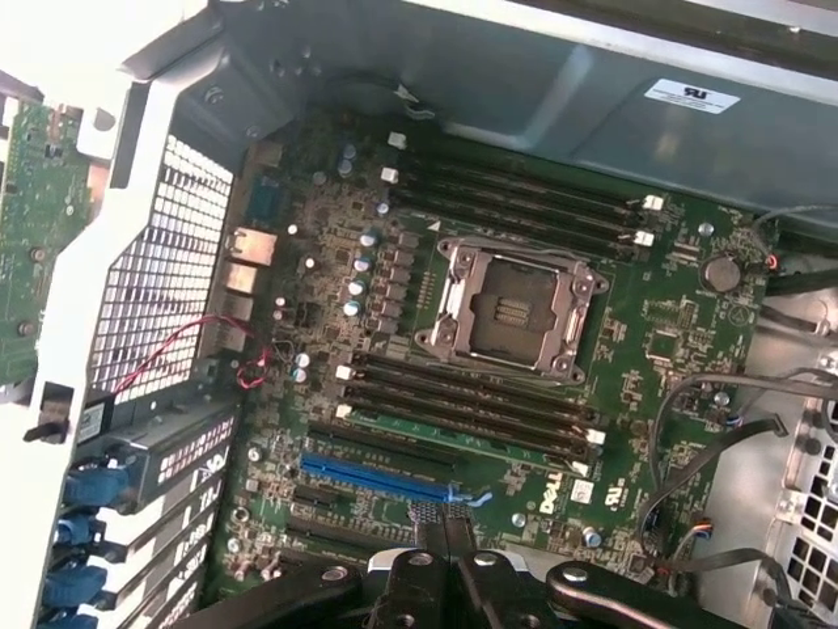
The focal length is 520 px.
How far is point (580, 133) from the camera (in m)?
0.257
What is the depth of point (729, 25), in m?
0.156
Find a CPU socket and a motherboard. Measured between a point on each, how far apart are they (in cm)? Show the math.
CPU socket: pixel (513, 304), depth ≈ 30.7 cm
Motherboard: pixel (481, 315), depth ≈ 30.7 cm
Gap in the image plane ≈ 2.0 cm
Depth gap = 30.7 - 30.7 = 0.0 cm
Distance = √(gap in the image plane² + depth gap²) = √(2.0² + 0.0²) = 2.0 cm
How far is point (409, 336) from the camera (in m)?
0.312
